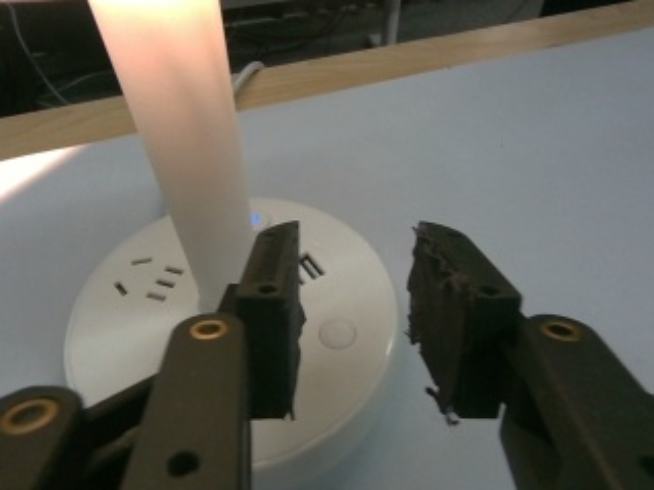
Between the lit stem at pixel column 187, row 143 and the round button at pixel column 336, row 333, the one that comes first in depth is the lit stem.
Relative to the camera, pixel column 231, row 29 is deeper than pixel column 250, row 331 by 177 cm.
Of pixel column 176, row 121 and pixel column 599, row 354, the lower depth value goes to pixel column 599, row 354.
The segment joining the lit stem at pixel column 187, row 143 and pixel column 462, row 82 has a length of 28 cm.
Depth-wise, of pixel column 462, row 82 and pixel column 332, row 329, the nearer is pixel column 332, row 329.
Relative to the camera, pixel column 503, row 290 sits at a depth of 8 cm.
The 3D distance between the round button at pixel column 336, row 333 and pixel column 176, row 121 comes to 9 cm.
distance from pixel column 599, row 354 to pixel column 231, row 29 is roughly 205 cm
